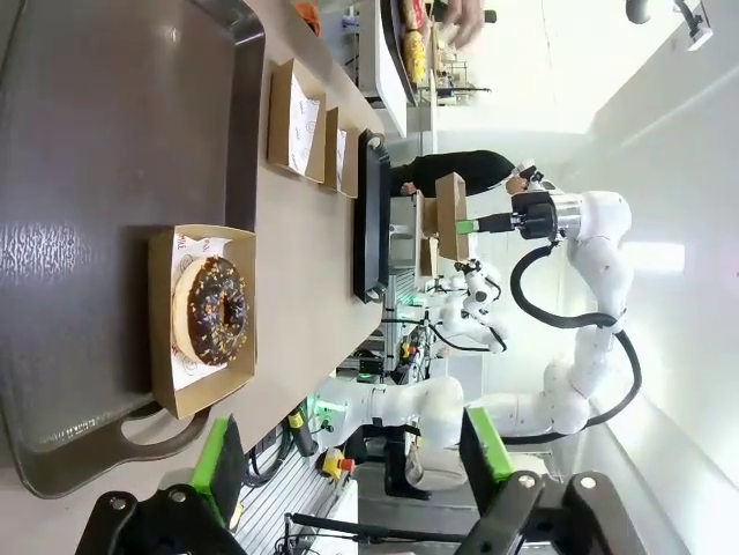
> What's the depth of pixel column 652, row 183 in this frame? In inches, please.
~108.6 in.
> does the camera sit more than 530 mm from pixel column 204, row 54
No.
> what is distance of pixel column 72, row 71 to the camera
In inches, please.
~7.7 in.
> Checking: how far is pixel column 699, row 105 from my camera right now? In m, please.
~1.968 m.
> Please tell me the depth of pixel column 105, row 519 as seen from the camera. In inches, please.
~2.9 in.
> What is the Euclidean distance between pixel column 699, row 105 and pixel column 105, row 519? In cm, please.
~326.4 cm.
